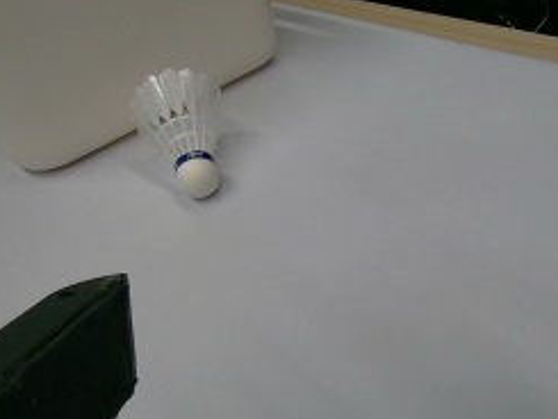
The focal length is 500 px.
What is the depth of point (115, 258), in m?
0.281
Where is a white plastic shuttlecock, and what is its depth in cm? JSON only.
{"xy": [176, 96], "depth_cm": 31.1}
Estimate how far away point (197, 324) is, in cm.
23.7
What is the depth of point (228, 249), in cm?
27.4
